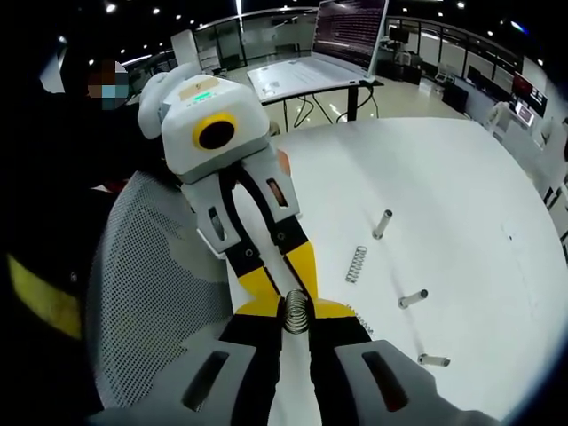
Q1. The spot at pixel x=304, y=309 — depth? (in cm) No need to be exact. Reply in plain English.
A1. The distance between the lens and the spot at pixel x=304, y=309 is 11 centimetres.

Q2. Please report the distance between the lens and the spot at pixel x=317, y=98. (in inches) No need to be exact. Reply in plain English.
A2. The camera sees the spot at pixel x=317, y=98 at a depth of 99 inches.

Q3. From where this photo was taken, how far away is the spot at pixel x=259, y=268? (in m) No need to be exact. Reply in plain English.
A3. The spot at pixel x=259, y=268 is at a depth of 0.13 metres.

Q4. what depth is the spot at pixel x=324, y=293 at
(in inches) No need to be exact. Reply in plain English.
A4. Relative to the camera, the spot at pixel x=324, y=293 sits at a depth of 9 inches.

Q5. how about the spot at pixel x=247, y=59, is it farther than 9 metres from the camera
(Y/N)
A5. N

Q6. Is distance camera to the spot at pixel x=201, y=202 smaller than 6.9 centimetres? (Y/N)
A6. N

